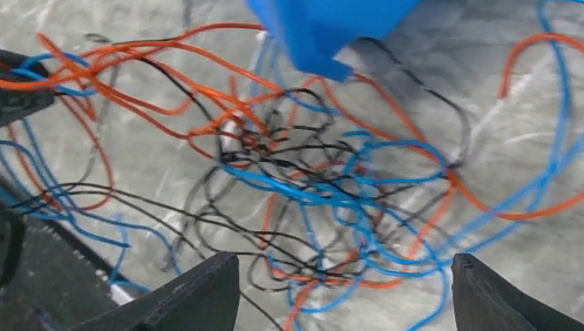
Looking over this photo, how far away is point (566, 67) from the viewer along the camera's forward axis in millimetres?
185

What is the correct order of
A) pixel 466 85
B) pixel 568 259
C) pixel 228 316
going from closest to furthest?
1. pixel 228 316
2. pixel 568 259
3. pixel 466 85

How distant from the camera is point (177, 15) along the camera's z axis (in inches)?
12.19

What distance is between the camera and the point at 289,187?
10.04 inches

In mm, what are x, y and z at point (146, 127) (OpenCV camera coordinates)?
(-87, -22, 325)

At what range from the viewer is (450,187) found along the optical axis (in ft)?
0.691

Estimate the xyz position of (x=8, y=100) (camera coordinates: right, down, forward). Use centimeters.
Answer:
(-10.3, -2.3, 20.4)

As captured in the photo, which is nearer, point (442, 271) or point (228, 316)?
point (228, 316)

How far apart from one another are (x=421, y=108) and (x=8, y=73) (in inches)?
6.28

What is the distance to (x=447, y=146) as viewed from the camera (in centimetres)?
21.2

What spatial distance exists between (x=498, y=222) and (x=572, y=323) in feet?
0.394

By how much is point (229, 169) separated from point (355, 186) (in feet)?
0.262

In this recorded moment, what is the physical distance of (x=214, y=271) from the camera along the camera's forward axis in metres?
0.125

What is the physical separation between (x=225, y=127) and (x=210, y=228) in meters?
0.057

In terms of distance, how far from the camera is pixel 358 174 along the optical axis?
0.775 ft

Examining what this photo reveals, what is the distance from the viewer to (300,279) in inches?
10.09

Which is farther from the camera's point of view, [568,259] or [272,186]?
[272,186]

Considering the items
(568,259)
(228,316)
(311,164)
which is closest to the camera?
(228,316)

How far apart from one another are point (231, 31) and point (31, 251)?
0.774 ft

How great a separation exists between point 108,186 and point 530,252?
0.264 metres

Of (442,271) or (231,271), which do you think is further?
(442,271)

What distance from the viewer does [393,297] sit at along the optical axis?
0.226m

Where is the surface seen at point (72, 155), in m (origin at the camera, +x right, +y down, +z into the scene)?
(-0.148, -0.006, 0.369)
